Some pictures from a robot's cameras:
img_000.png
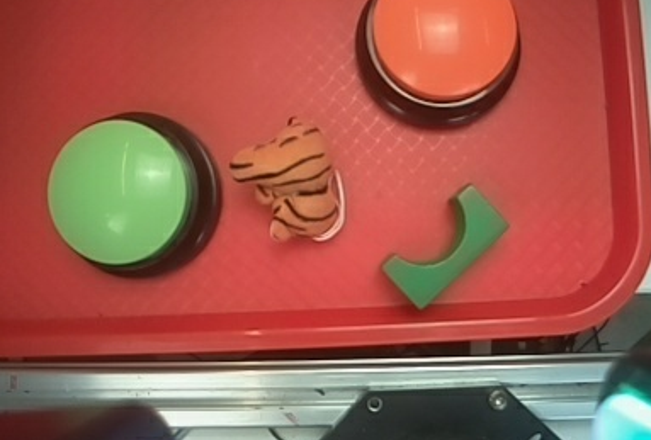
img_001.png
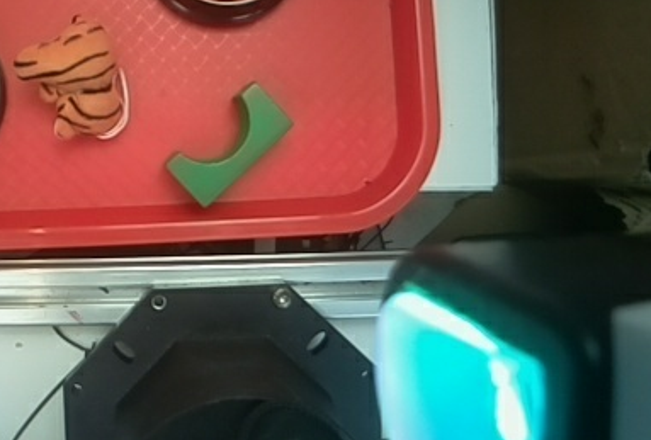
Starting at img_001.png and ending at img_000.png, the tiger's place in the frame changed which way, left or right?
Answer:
right
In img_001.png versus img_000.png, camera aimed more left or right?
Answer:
right
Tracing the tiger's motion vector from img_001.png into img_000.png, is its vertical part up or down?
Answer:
down
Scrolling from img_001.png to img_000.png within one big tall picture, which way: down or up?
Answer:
up
